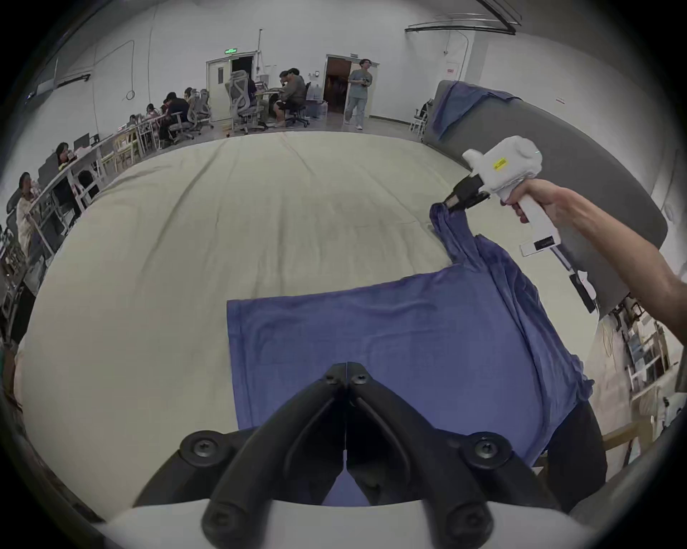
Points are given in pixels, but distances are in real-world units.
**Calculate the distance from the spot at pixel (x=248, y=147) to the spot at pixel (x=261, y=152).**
about 109 millimetres

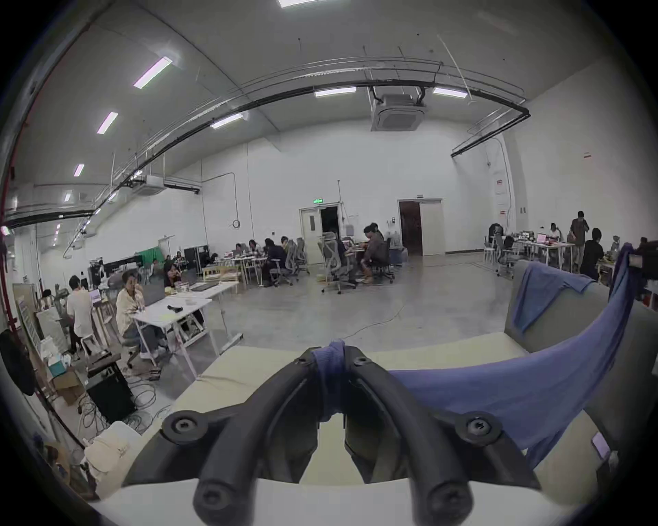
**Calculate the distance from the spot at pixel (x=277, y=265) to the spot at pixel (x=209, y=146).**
about 6074 millimetres

